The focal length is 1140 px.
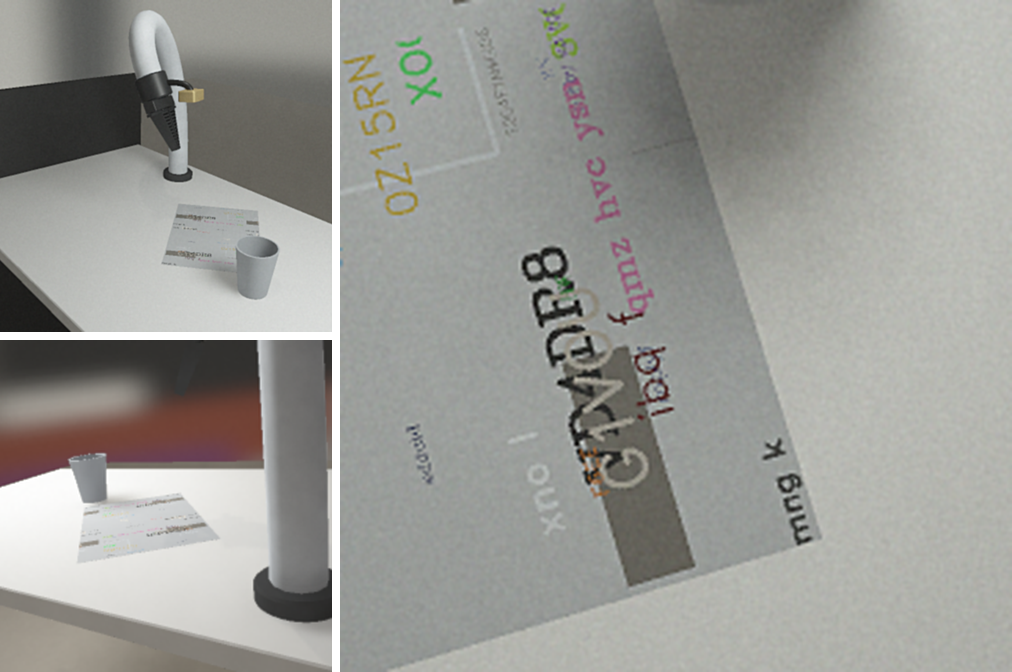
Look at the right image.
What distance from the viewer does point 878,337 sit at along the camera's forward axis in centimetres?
35.6

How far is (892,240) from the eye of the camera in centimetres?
36.3

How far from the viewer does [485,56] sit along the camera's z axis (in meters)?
0.336

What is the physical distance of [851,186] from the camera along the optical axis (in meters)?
0.362

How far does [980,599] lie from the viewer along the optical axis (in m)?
0.350

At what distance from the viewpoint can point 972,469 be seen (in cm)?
35.6

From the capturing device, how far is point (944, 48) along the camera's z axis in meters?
0.380
